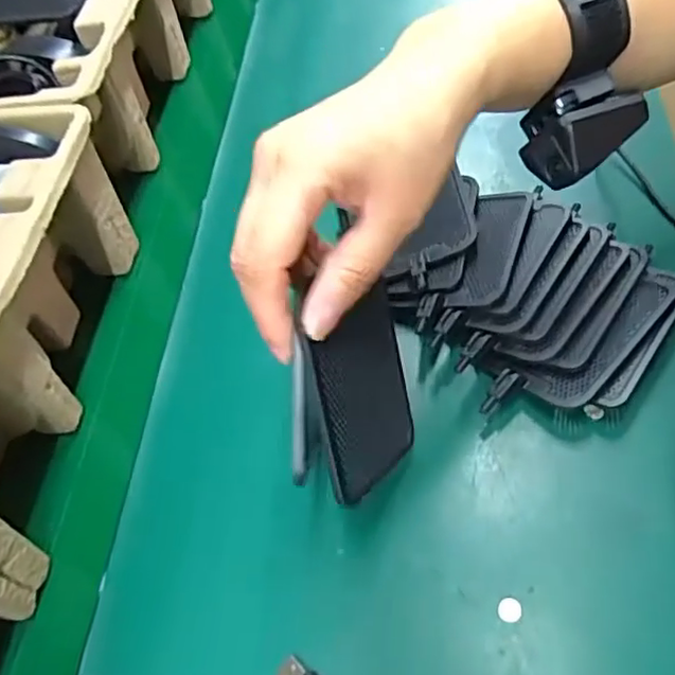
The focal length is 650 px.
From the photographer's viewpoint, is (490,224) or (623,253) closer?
(623,253)

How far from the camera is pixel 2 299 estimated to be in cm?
33.4

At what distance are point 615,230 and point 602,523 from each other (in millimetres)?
191

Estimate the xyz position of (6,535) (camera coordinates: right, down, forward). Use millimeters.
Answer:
(-156, 95, 328)

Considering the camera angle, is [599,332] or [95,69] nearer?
[599,332]

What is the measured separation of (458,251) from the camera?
0.392 metres

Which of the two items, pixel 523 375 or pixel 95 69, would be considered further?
pixel 95 69

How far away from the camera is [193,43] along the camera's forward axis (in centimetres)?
66.6

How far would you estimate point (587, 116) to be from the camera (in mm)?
292

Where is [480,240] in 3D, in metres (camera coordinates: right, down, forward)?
(0.089, -0.060, 0.394)

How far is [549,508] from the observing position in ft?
1.088

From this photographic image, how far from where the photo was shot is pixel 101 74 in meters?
0.448

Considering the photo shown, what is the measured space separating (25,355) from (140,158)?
8.80 inches

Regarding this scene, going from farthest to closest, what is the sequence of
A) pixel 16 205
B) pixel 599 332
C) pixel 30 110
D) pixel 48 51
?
pixel 48 51 > pixel 30 110 > pixel 16 205 > pixel 599 332

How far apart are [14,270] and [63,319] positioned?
0.104 meters

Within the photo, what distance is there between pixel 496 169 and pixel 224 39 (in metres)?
0.381

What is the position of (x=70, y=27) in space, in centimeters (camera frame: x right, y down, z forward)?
(-18.8, -22.2, 49.0)

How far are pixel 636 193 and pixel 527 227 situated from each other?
0.082 m

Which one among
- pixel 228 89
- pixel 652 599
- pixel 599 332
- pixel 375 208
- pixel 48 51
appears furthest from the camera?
pixel 228 89

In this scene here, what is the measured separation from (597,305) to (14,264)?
0.309 meters

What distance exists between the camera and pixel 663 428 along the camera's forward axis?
32.4 cm

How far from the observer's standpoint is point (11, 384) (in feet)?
1.167

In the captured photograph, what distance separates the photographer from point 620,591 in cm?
30.1
